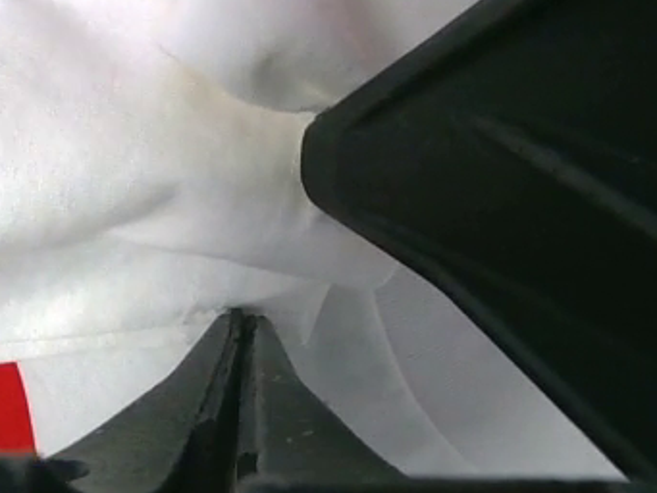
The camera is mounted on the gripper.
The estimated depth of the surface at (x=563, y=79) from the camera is 7.7 cm.
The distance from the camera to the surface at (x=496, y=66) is 8.1 cm.
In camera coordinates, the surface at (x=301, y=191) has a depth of 12.9 cm.
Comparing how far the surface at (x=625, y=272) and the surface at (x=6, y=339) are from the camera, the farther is the surface at (x=6, y=339).
